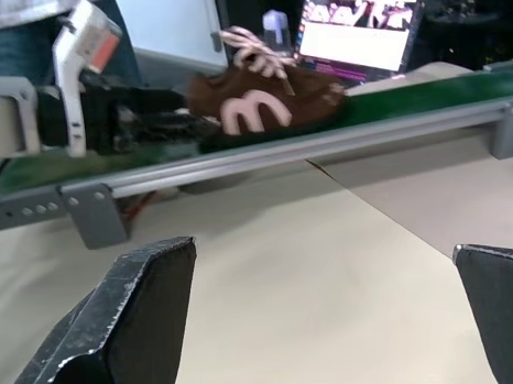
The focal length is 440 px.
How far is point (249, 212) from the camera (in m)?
0.461
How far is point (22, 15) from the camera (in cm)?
83.7
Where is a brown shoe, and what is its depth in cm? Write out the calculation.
Position in the image: (270, 99)
Opposite edges: (245, 136), (286, 58)
Apparent size = √((286 − 245)² + (136 − 58)²) = 88 px
Real size ≈ 8.7 cm
Distance from the camera = focal length × real size ÷ apparent size = 440 × 8.7 ÷ 88 = 43.5 cm
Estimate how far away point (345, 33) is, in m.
1.018
